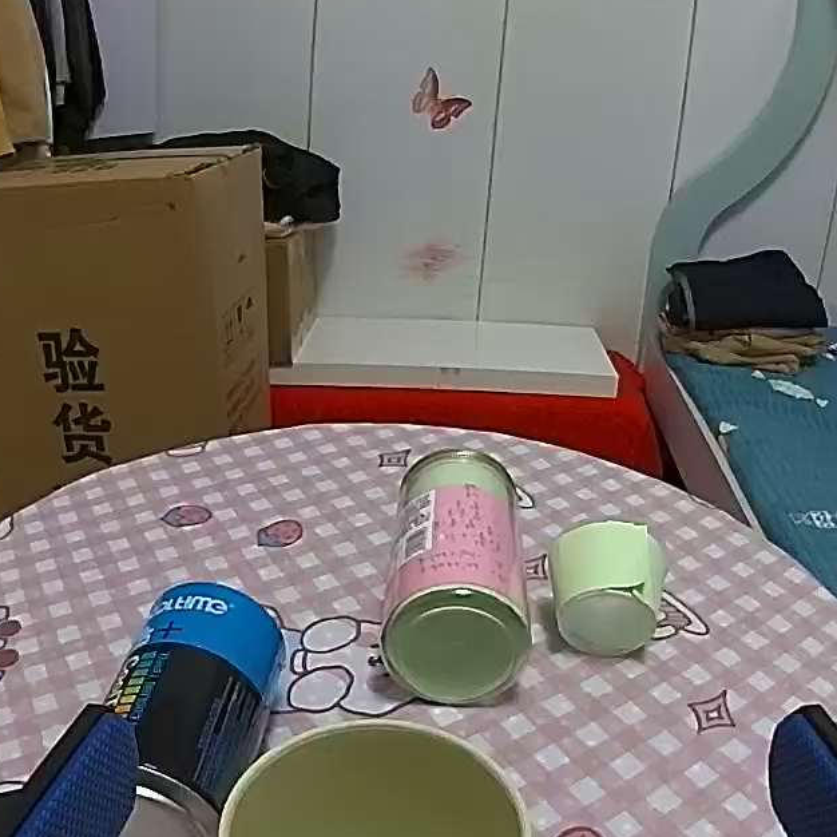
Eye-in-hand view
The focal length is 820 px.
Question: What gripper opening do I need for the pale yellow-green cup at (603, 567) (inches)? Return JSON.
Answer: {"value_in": 2.1}

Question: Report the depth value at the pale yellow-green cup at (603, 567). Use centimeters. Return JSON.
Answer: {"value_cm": 39.1}

